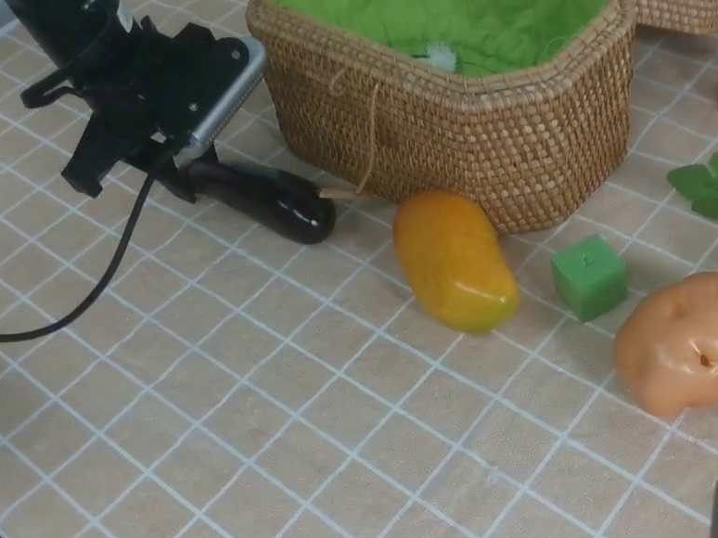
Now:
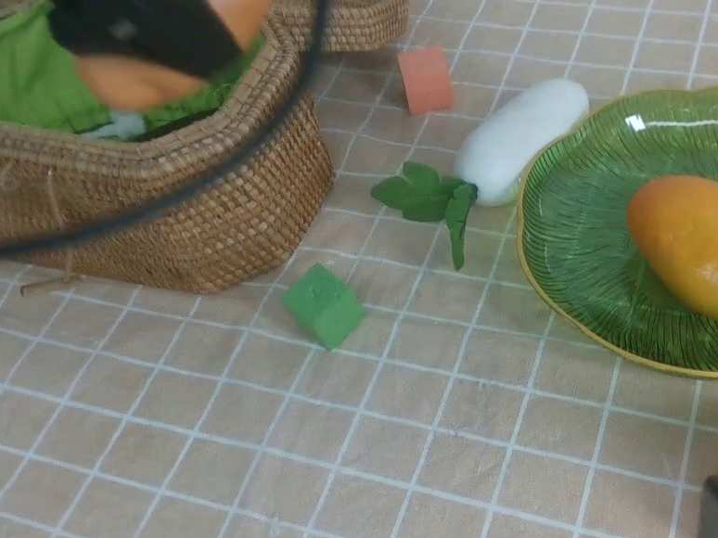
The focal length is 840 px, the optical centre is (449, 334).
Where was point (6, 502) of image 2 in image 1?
[258, 376]
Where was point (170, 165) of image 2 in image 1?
[489, 104]
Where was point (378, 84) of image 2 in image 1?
[691, 72]
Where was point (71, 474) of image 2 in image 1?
[320, 368]
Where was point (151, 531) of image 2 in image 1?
[378, 441]
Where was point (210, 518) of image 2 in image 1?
[433, 447]
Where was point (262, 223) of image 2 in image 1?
[551, 181]
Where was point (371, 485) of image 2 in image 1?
[596, 465]
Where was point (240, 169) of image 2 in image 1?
[551, 123]
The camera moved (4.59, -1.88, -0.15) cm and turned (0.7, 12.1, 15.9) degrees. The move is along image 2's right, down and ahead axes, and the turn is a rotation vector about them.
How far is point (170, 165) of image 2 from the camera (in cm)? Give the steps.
In image 1: (489, 104)
Lens distortion: small
With the camera's turn undone = (489, 104) rotated by (-0.7, -12.1, -15.9) degrees = (248, 133)
Shift in x = 248 - 170 = 78 px
Pixels from centre = 248 - 449 = -201 px
Depth = (focal length * move right - pixels from centre * move ahead) / shift = (840 * 4.59 - (-201) * (-0.15)) / 78 = (3855.6 - 30.15) / 78 = 3825.45 / 78 = 49.0 cm
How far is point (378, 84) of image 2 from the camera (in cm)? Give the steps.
In image 1: (691, 72)
Lens distortion: small
With the camera's turn undone = (691, 72) rotated by (-0.7, -12.1, -15.9) degrees = (433, 60)
Shift in x = 433 - 378 = 55 px
Pixels from centre = 433 - 449 = -16 px
Depth = (focal length * move right - pixels from centre * move ahead) / shift = (840 * 4.59 - (-16) * (-0.15)) / 55 = (3855.6 - 2.4) / 55 = 3853.2 / 55 = 70.1 cm
